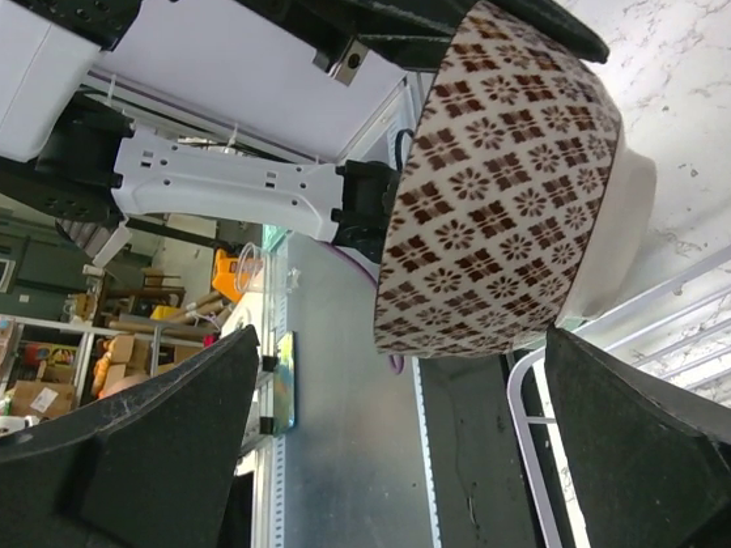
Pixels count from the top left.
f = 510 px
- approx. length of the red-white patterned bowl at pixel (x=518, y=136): 9.0 centimeters.
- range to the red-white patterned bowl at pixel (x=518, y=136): 12.0 centimeters.
